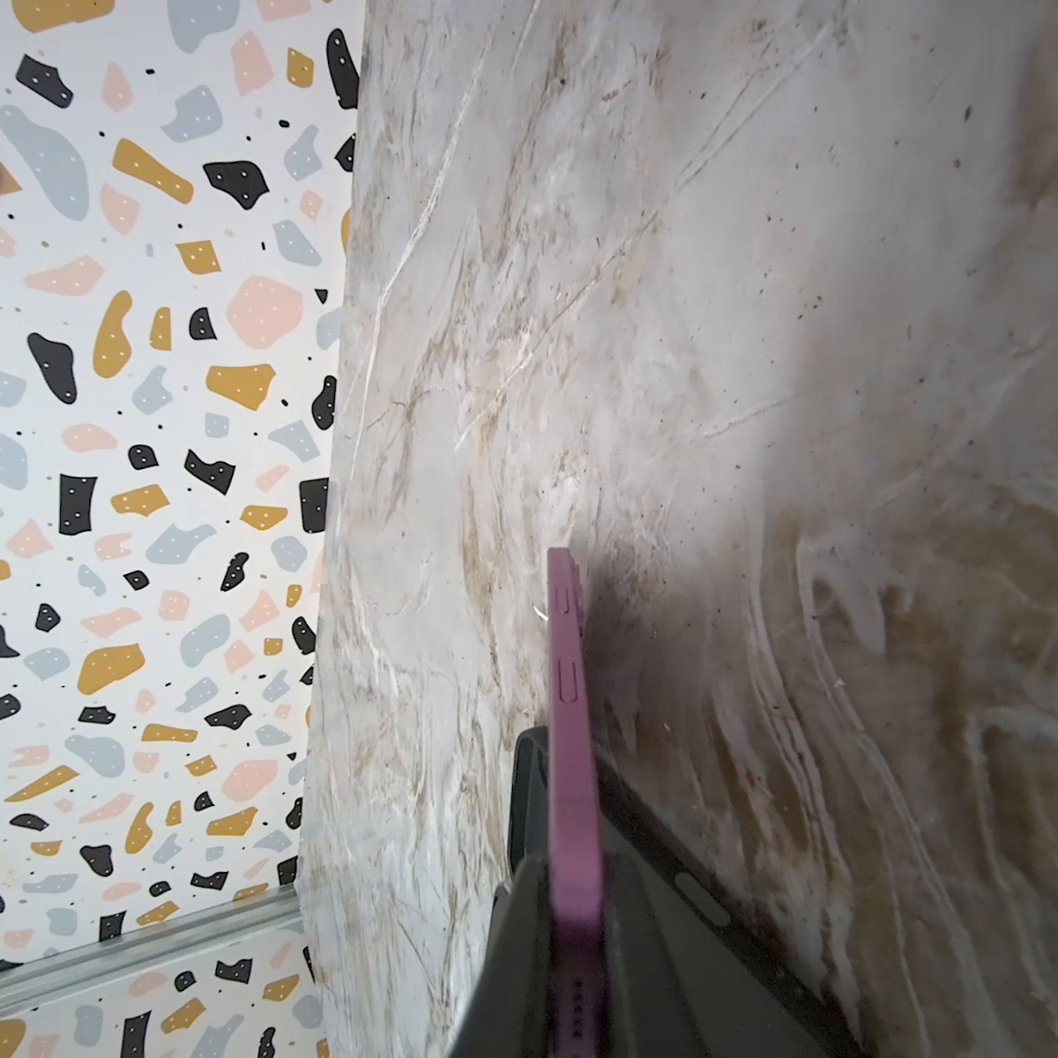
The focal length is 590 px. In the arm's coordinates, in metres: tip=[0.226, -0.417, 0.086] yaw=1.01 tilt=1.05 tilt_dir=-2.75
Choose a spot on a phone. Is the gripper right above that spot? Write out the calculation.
Phone: at (570, 697)
Spot straight below the gripper: (836, 802)
Offset right in the image ~ -0.017 m
Offset up in the image ~ 0.026 m
Image right, in the arm's axes = (cos(yaw), sin(yaw)) = (cos(1.01), sin(1.01)) = (0.532, 0.847)
Image up, in the arm's axes = (-sin(yaw), cos(yaw)) = (-0.847, 0.532)
Move = offset right * image right + offset up * image up = -0.017 * (0.532, 0.847) + 0.026 * (-0.847, 0.532) = (-0.031, -0.001) m
Goal = tip + move = (0.226, -0.417) + (-0.031, -0.001) = (0.195, -0.418) m
Distance to move = sqrt((-0.031)**2 + (-0.001)**2) = 0.031 m
Lined up (within 0.02 m)? 0.031 >= 0.02, so no
